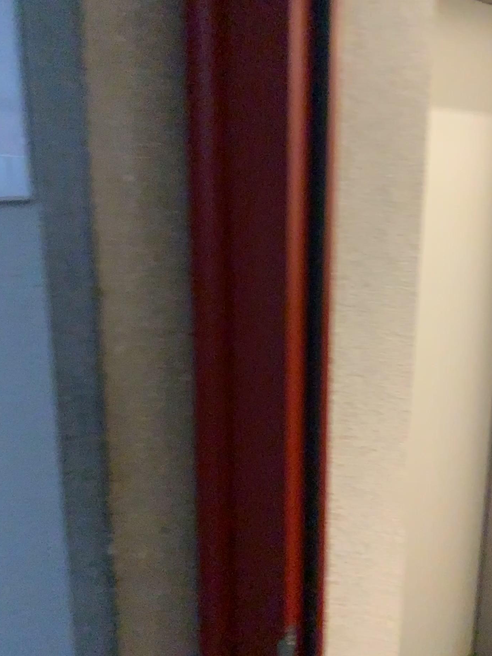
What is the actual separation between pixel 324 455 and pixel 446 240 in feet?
3.83

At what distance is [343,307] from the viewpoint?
61 centimetres

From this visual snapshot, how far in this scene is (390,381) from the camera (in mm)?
738

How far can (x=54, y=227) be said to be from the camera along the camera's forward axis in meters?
0.46

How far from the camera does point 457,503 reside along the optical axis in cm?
175

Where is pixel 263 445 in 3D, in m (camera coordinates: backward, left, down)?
(-0.53, -0.02, 0.11)

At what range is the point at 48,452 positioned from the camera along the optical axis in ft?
1.92

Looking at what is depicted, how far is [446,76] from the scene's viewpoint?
4.59ft

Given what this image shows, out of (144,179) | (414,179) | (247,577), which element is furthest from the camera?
(414,179)

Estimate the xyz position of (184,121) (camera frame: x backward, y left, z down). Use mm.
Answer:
(-459, 51, -169)

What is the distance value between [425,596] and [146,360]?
1542 mm

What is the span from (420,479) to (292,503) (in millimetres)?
1142

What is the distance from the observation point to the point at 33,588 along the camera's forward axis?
0.64 meters

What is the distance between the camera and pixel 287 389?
52 cm

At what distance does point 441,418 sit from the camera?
1633 millimetres

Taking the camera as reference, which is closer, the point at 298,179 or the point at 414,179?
the point at 298,179

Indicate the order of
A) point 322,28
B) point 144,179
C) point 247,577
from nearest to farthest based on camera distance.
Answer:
1. point 144,179
2. point 322,28
3. point 247,577

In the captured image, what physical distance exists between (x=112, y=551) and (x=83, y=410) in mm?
141

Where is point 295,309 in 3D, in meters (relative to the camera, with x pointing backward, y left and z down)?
(-0.50, -0.04, -0.02)

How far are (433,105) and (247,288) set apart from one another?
111 cm

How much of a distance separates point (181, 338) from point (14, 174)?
0.22 meters

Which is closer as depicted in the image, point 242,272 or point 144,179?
point 144,179

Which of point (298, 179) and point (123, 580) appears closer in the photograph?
point (298, 179)
